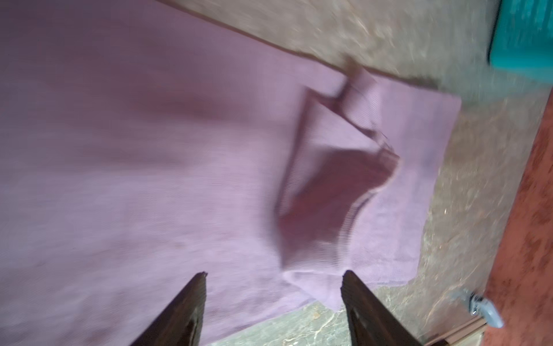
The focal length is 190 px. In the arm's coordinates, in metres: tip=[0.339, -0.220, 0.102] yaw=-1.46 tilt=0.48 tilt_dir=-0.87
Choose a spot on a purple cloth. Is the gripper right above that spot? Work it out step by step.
Purple cloth: pixel (152, 109)
Going straight down, the gripper lands at: (236, 218)
Error right in the picture ≈ -0.053 m
Error up in the picture ≈ 0.081 m
Picture right, in the arm's axes = (cos(yaw), sin(yaw)) = (cos(-1.46), sin(-1.46)) = (0.111, -0.994)
Picture up, in the arm's axes = (-sin(yaw), cos(yaw)) = (0.994, 0.111)
Move = error right × picture right + error up × picture up = -0.053 × (0.111, -0.994) + 0.081 × (0.994, 0.111) = (0.075, 0.062) m
Target = tip + move = (0.339, -0.220) + (0.075, 0.062) = (0.414, -0.158) m
Length of the move = √(0.075² + 0.062²) = 0.097 m
Lined up (within 0.02 m)? 0.097 ≥ 0.02, so no
